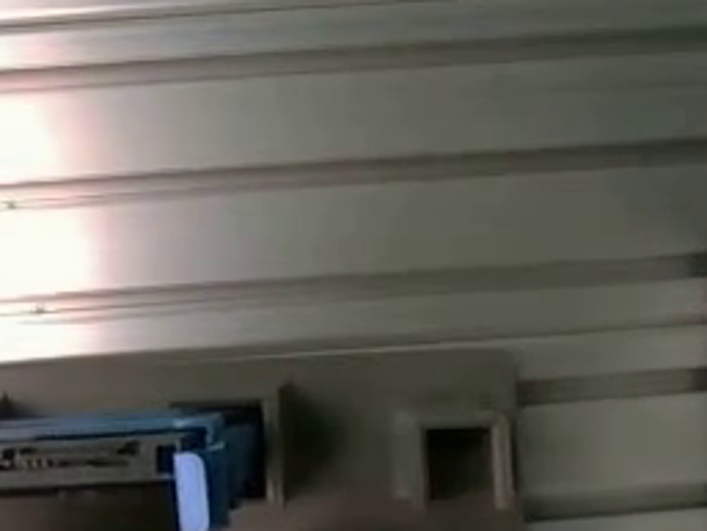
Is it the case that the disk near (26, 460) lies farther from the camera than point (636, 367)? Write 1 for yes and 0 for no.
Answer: 0
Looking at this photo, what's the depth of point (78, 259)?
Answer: 37.4 cm
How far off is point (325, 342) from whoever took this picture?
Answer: 37.3 cm
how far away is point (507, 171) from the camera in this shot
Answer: 37.9 cm
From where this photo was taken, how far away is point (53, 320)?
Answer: 37.2 cm
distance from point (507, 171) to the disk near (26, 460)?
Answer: 21.3 cm
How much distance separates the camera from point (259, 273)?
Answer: 37.5 cm
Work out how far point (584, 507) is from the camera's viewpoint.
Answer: 37.0 cm
